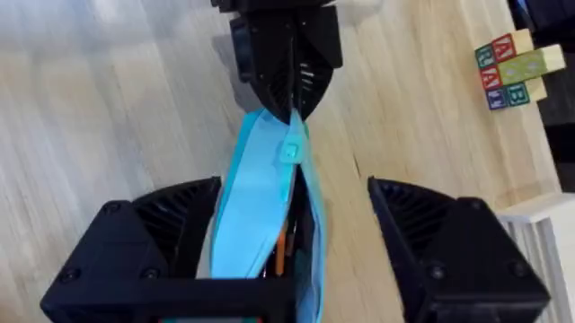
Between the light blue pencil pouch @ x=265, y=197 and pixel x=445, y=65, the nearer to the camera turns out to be the light blue pencil pouch @ x=265, y=197.
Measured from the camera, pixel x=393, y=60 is 430 mm away.
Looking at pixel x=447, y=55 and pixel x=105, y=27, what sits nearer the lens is pixel x=105, y=27.
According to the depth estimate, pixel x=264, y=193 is 290 mm from the camera.
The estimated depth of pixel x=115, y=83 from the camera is 334 mm.
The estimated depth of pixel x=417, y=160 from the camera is 432 mm.
